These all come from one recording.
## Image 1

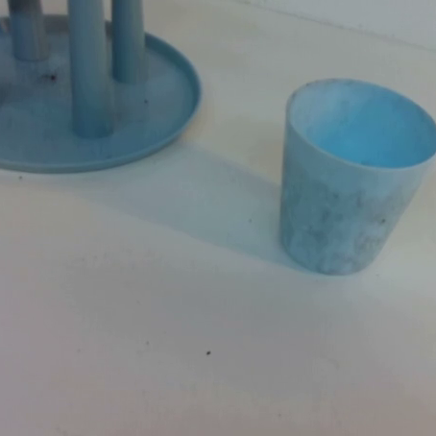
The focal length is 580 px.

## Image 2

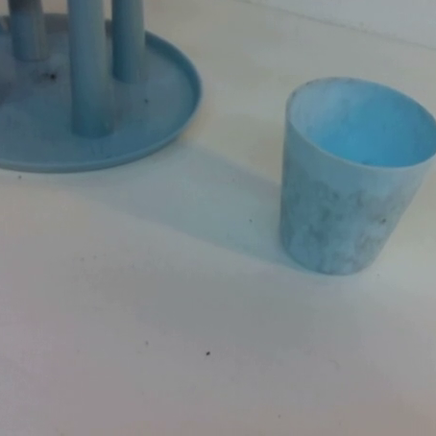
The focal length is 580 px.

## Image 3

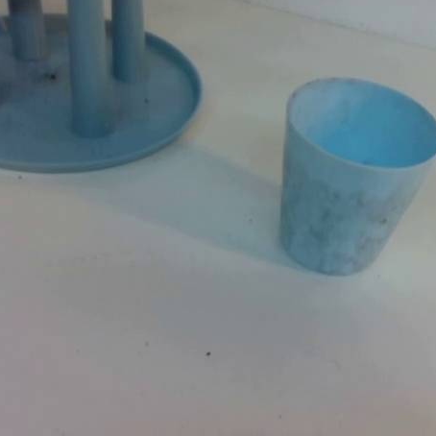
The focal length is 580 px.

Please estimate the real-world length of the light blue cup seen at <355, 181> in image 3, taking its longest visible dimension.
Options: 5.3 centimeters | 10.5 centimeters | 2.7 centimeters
10.5 centimeters
